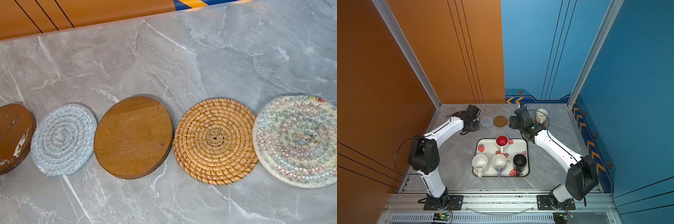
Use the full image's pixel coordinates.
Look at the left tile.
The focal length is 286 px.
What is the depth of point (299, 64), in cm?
36.4
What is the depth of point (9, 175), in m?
0.419
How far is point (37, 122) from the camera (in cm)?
44.6
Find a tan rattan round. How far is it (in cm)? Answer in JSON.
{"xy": [215, 141], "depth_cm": 34.6}
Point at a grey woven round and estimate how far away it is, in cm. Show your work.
Position in the image: (64, 140)
Edge pixels: (59, 175), (68, 103)
Apparent size = √((68 − 59)² + (175 − 103)²) = 73 px
True size ≈ 10.4 cm
Depth = focal length × true size ÷ apparent size = 286 × 10.4 ÷ 73 = 40.7 cm
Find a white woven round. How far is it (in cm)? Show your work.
Position in the image: (306, 141)
Edge pixels: (301, 93), (309, 188)
Apparent size = √((309 − 301)² + (188 − 93)²) = 95 px
True size ≈ 10.5 cm
Depth = focal length × true size ÷ apparent size = 286 × 10.5 ÷ 95 = 31.6 cm
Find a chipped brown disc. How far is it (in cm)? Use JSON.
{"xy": [6, 136], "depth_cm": 43.5}
